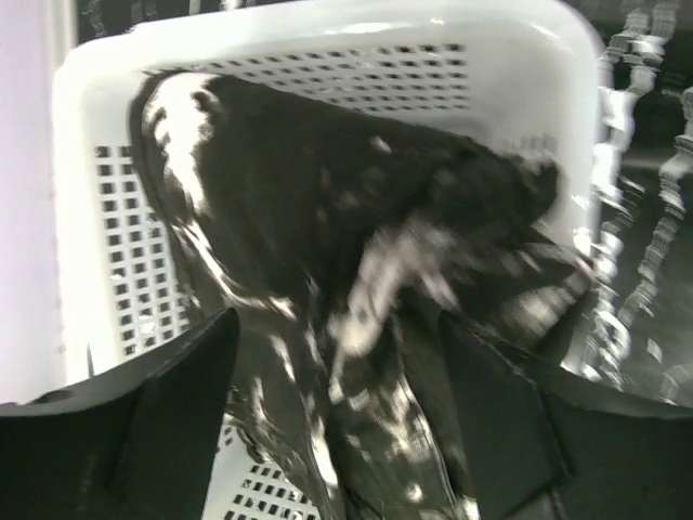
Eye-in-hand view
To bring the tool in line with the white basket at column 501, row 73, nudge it right.
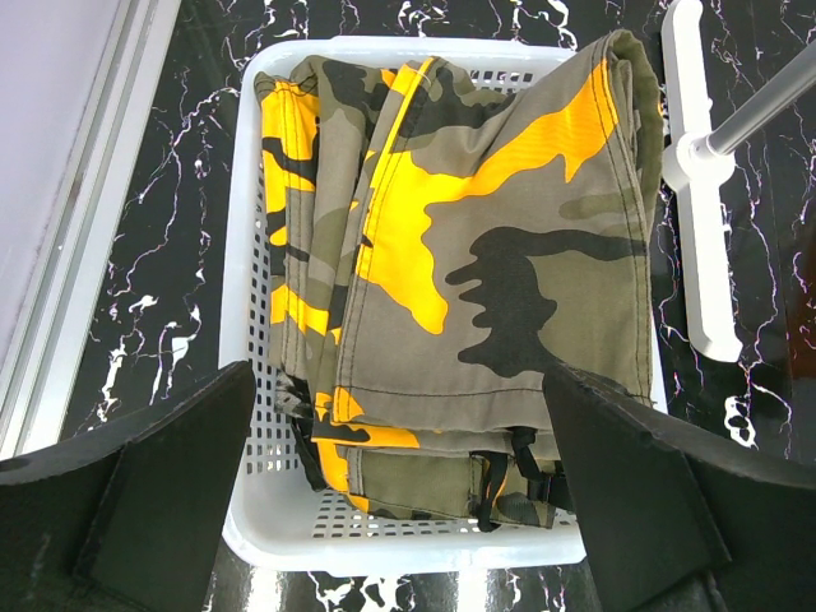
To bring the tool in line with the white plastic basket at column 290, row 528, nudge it left.
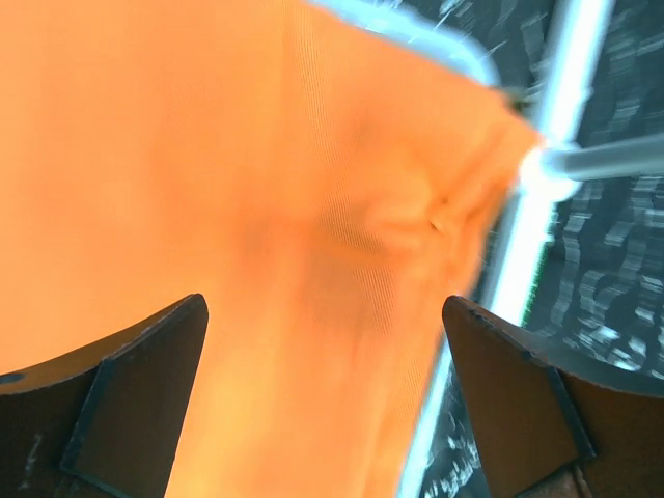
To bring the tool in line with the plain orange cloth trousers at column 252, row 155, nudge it left.
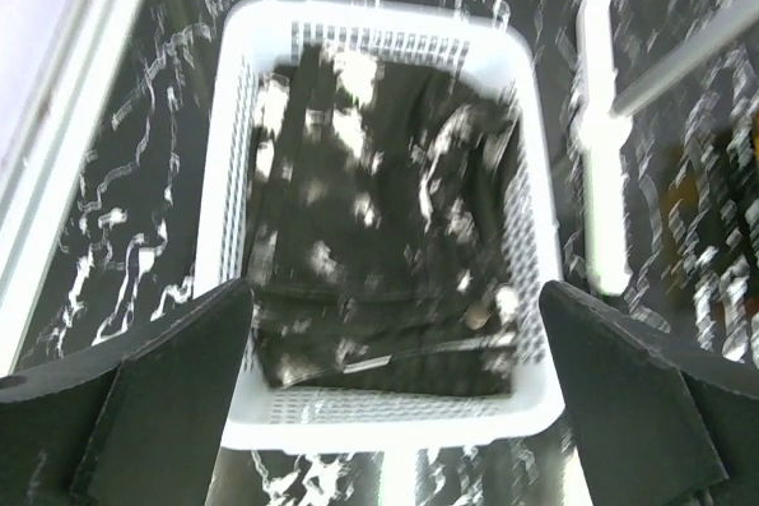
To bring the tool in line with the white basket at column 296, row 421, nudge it left.
